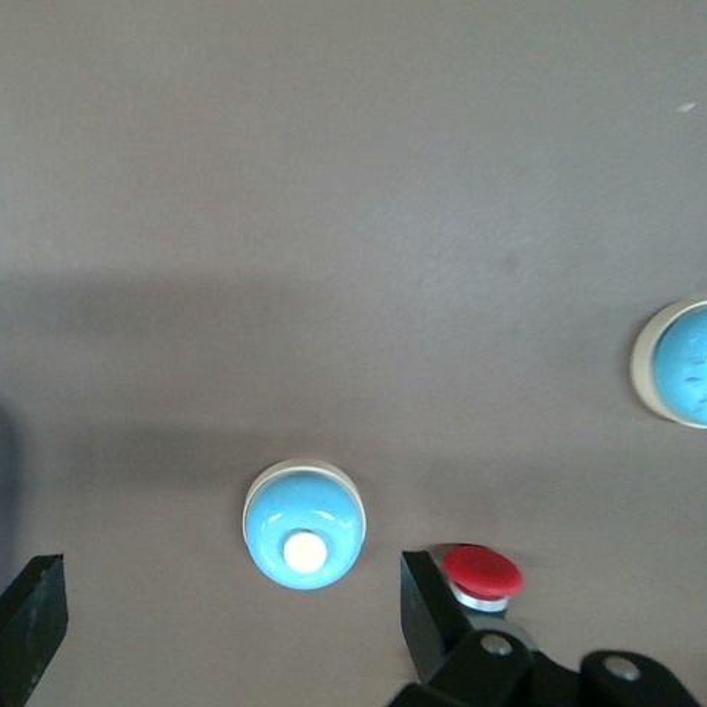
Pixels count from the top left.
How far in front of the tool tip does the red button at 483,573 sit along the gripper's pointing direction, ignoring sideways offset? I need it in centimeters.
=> 10.9 centimeters.
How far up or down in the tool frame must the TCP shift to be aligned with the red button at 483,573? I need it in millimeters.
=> Down by 61 millimeters.
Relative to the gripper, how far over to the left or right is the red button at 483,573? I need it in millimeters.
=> Right by 118 millimeters.
